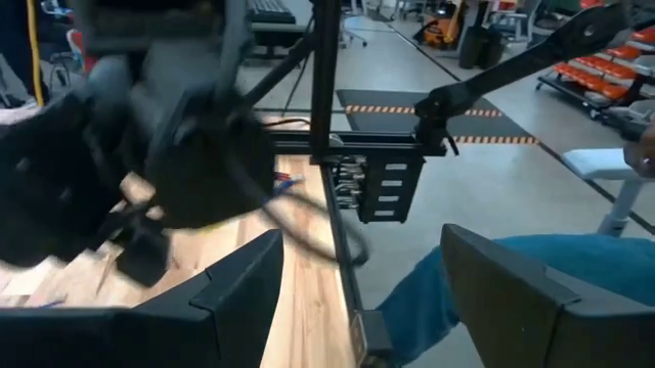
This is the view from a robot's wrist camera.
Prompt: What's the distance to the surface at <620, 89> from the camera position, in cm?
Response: 288.4 centimetres

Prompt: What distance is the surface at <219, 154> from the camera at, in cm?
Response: 14.6 centimetres

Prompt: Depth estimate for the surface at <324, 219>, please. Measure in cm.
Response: 54.0 centimetres

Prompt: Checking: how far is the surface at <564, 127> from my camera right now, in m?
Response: 2.908 metres

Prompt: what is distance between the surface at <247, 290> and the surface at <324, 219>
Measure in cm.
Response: 46.5 centimetres

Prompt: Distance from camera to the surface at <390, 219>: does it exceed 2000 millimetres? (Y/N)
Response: N

